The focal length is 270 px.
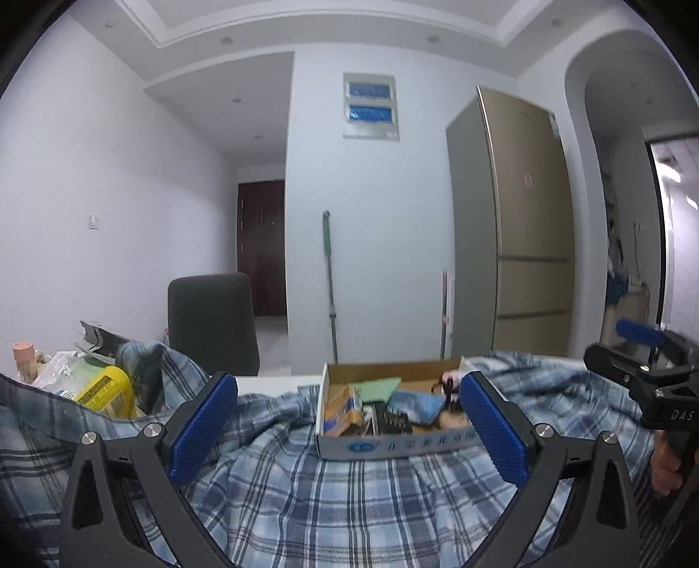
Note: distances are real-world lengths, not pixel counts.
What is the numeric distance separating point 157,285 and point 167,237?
46.6 cm

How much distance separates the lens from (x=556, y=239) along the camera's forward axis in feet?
3.173

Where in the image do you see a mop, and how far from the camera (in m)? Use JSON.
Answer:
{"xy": [330, 280], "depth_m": 1.440}

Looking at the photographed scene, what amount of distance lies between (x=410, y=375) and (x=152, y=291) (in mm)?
2243

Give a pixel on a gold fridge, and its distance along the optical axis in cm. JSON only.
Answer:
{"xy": [520, 245], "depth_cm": 96.7}

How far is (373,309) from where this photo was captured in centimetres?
148.6

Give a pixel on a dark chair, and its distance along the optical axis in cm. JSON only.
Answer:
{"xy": [212, 321], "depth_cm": 94.9}

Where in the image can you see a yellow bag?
(105,393)

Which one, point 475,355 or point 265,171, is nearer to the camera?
point 475,355

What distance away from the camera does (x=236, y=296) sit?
0.990m

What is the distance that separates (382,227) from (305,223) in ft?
1.364

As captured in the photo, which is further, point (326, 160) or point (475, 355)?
point (326, 160)

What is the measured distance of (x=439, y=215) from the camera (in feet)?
4.698

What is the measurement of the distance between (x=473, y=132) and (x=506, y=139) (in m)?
0.190

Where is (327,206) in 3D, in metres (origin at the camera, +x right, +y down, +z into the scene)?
(-0.121, -0.482, 1.399)

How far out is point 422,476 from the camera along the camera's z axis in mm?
225

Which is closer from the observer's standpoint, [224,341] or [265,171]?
[224,341]

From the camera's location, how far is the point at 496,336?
102.8 centimetres

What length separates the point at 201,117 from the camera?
2.012 metres

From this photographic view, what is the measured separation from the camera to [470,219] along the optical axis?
48.13 inches

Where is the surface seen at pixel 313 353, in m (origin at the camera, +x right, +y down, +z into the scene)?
(-0.207, 0.333, 1.501)

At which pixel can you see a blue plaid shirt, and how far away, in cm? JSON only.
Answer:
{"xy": [332, 494], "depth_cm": 20.8}
